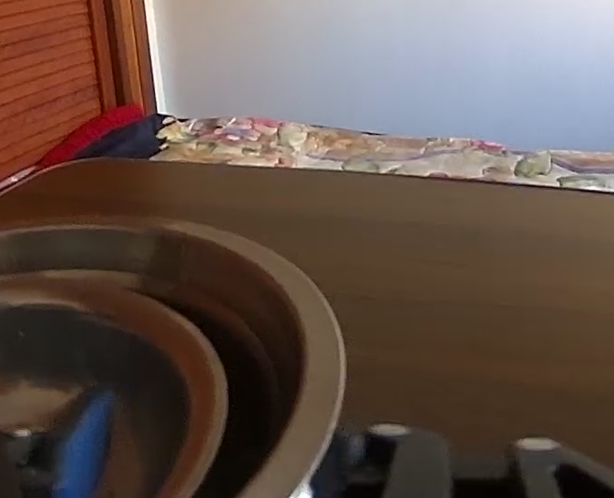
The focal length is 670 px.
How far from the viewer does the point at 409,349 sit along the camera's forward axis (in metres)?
0.274

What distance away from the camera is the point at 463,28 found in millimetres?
1964

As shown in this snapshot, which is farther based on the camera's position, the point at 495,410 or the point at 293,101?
the point at 293,101

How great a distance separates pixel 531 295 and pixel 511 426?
0.096 meters

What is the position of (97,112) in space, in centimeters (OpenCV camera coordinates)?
(-42.6, -28.2, 132.5)

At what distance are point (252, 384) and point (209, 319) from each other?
0.097 ft

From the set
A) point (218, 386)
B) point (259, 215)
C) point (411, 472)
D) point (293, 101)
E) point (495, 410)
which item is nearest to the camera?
point (411, 472)

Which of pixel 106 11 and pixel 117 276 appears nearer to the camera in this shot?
pixel 117 276

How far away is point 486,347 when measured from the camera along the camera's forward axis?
271 millimetres

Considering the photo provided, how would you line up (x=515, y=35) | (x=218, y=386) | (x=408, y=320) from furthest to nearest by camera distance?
(x=515, y=35) → (x=408, y=320) → (x=218, y=386)

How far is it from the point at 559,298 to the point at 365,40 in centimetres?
190.5

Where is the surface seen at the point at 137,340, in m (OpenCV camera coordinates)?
(-0.043, 0.023, 0.167)

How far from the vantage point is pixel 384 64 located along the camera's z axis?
82.37 inches

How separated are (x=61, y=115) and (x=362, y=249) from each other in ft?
3.360

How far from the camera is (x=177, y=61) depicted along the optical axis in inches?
92.10

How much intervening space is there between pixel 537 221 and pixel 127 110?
113.7 centimetres

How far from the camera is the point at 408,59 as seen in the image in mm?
2062

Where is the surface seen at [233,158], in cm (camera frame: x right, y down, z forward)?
(-14.1, -17.5, 130.3)

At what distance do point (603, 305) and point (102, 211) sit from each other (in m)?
0.311

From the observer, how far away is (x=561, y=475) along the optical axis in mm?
82

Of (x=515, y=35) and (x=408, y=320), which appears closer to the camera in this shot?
(x=408, y=320)

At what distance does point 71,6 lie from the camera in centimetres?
119.7

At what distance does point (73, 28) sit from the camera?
1213mm
